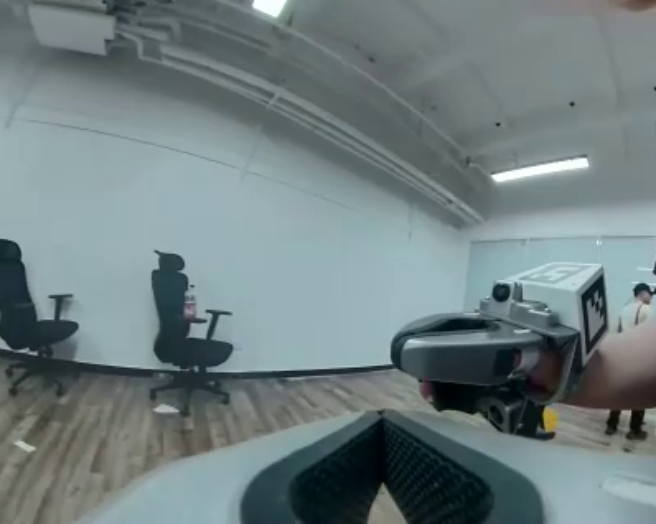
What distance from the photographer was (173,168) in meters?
2.377

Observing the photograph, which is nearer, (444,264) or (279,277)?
(279,277)

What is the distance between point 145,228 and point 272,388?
2.042 m

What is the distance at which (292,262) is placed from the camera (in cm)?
294.8

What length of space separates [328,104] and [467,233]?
3.396m

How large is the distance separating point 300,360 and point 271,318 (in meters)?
0.645

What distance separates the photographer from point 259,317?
8.971 ft

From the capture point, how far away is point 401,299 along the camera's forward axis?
373.3 centimetres

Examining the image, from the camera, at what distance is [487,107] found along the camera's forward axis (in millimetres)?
2731

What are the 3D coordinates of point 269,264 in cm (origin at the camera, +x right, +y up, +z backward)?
(-65.7, -2.2, -282.3)

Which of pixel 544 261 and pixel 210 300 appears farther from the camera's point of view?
pixel 544 261

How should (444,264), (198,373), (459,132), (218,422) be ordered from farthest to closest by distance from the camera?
(444,264), (459,132), (198,373), (218,422)

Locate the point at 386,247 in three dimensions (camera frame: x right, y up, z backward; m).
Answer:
(0.862, 0.219, -3.627)

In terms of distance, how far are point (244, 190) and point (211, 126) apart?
0.811 meters

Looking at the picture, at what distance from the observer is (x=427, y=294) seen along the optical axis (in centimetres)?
403.3

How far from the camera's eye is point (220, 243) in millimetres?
2582

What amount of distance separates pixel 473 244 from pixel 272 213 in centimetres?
365.5

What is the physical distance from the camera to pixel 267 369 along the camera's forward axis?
273.7 centimetres

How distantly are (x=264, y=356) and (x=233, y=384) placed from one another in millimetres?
477

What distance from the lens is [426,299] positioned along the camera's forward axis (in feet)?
13.124

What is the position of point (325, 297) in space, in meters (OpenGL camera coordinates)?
(-0.036, -0.443, -3.123)

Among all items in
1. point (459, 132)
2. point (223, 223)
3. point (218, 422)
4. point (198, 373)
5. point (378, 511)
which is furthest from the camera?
point (459, 132)
